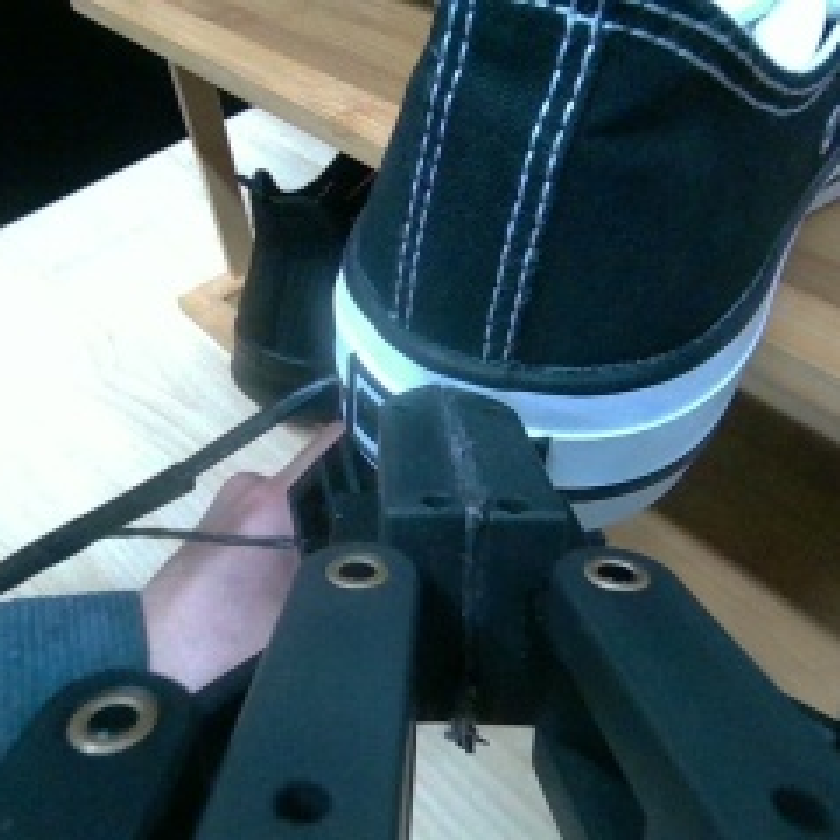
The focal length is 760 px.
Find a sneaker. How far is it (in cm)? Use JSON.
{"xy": [628, 134], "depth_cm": 11.8}
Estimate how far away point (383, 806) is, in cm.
4.8
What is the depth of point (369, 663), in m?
0.062
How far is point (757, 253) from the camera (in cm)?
13.7
